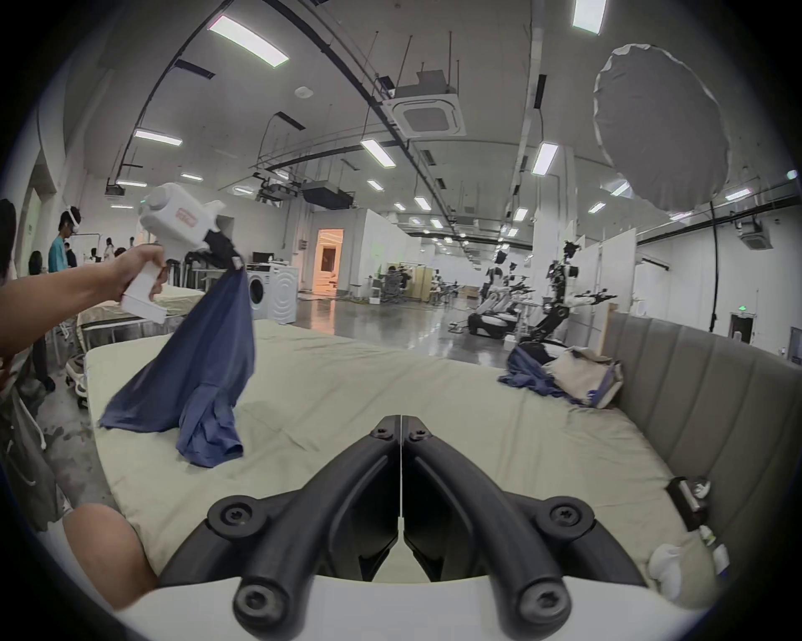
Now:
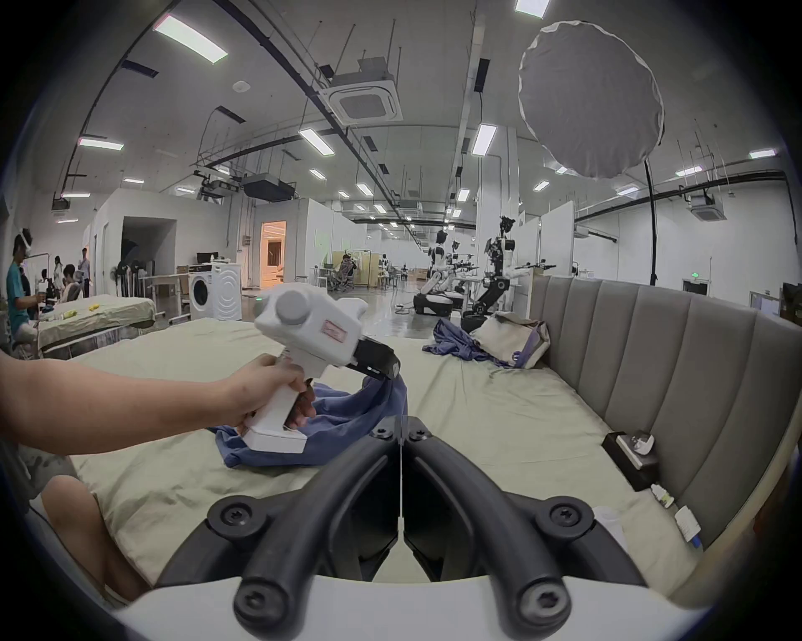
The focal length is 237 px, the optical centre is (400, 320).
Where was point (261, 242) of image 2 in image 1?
[317, 247]
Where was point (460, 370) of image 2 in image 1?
[540, 406]
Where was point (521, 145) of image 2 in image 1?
[579, 165]
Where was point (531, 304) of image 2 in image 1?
[604, 340]
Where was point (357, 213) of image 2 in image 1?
[412, 226]
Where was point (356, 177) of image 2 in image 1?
[415, 190]
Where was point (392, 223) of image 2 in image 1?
[447, 238]
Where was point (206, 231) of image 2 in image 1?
[264, 232]
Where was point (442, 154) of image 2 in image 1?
[500, 171]
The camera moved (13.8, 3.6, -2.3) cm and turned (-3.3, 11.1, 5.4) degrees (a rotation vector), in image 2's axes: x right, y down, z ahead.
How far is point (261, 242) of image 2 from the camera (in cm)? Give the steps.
In image 1: (317, 247)
Lens distortion: too large to triangulate
Estimated depth ~ 658.1 cm
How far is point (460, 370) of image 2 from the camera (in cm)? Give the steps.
In image 1: (540, 406)
Lens distortion: too large to triangulate
Estimated depth ~ 76.8 cm
